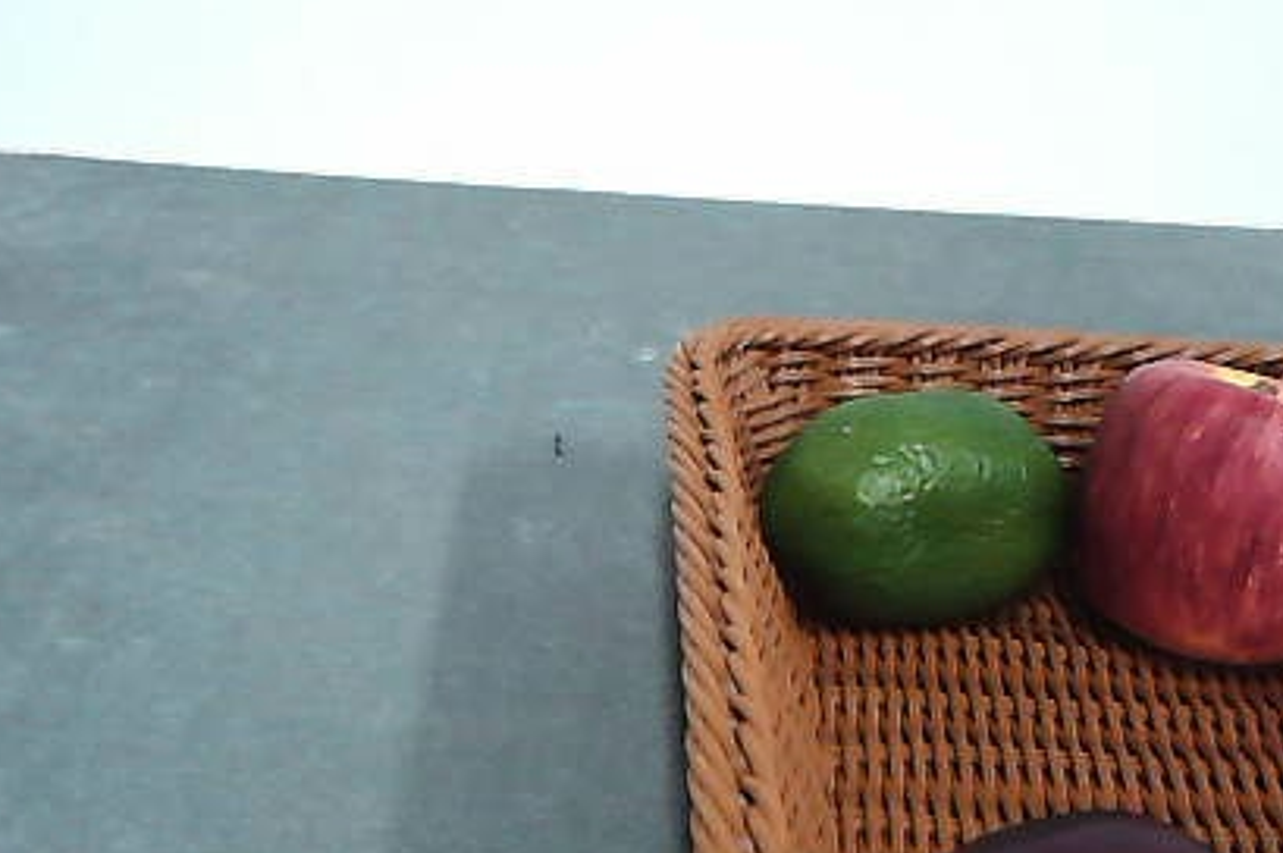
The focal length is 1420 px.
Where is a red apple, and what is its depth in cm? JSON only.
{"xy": [1240, 490], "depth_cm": 32.2}
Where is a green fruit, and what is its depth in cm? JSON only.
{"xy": [911, 506], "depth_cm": 33.6}
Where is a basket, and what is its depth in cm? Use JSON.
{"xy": [848, 751], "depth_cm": 32.4}
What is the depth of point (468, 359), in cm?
52.9
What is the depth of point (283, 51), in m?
0.681
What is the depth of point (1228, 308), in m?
0.625
